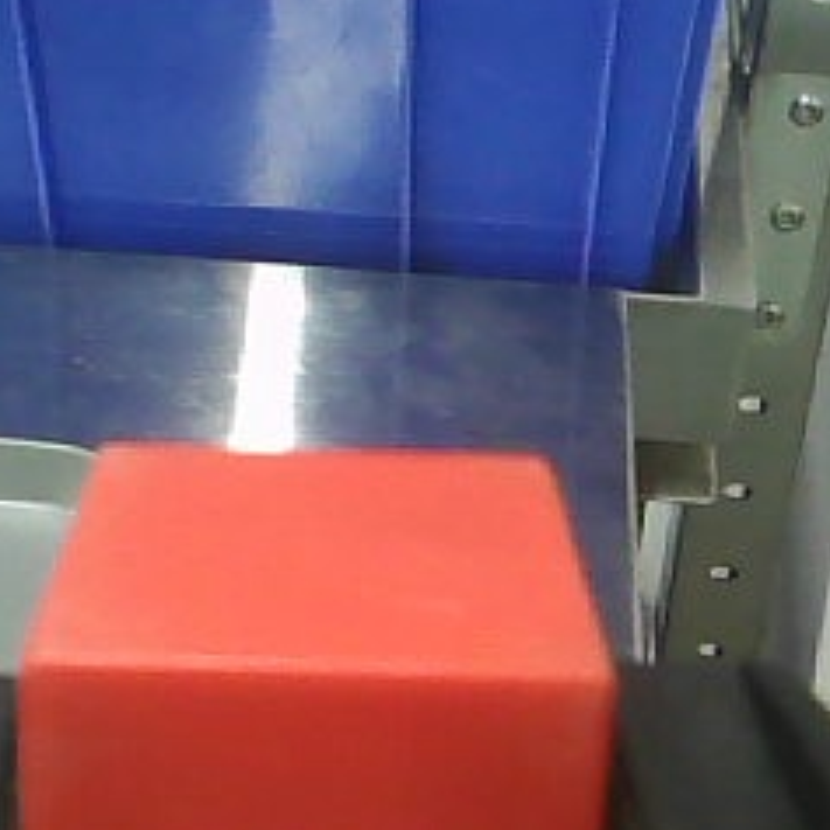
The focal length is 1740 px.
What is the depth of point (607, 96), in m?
0.566
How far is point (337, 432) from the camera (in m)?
0.534
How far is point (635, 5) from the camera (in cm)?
54.4
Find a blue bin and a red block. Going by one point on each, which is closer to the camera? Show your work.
Blue bin: at (386, 15), depth ~ 55.9 cm
Red block: at (316, 705), depth ~ 9.4 cm
Compare the depths: 9.4 < 55.9
Closer to the camera: red block
